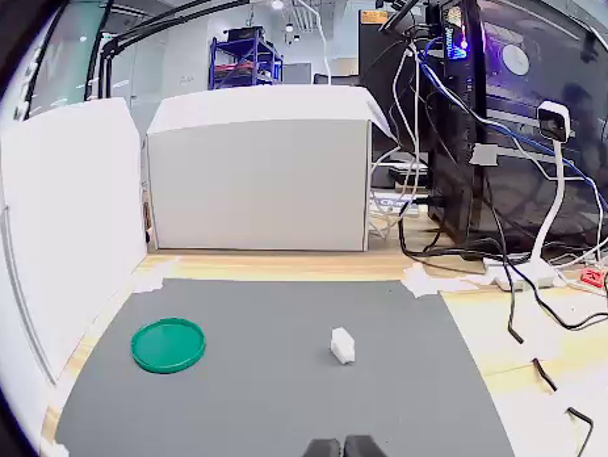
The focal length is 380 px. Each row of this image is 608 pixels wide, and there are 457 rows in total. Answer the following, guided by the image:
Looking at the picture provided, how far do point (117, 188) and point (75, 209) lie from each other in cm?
11.5

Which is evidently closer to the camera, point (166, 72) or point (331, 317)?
point (331, 317)

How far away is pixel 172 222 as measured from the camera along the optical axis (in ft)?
1.806

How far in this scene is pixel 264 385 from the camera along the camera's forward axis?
0.286 metres

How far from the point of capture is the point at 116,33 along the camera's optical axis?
2.476 m

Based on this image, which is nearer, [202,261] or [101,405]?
[101,405]

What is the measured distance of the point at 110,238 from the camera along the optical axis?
42.8cm

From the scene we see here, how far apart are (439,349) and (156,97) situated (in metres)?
4.164

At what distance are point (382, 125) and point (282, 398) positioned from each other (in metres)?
0.386

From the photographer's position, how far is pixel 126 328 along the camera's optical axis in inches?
13.92

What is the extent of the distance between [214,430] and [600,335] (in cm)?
42.1

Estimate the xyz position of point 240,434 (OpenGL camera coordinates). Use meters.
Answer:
(-0.051, -0.150, -0.229)

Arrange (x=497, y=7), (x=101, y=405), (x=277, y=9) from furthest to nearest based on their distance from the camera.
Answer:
(x=277, y=9) → (x=497, y=7) → (x=101, y=405)

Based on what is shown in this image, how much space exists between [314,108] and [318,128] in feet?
0.108

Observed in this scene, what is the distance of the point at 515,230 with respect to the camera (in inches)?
19.51

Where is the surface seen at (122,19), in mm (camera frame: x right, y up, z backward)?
(-2041, 2260, -2451)

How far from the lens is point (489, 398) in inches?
9.47

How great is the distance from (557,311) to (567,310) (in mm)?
21

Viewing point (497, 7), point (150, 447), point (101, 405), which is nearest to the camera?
point (150, 447)

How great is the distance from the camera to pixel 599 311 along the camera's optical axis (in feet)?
1.037

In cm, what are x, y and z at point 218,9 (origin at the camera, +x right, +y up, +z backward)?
(-14.9, 35.4, -45.6)

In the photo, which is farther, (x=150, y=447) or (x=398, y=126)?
(x=398, y=126)

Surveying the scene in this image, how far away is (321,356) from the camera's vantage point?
321 mm
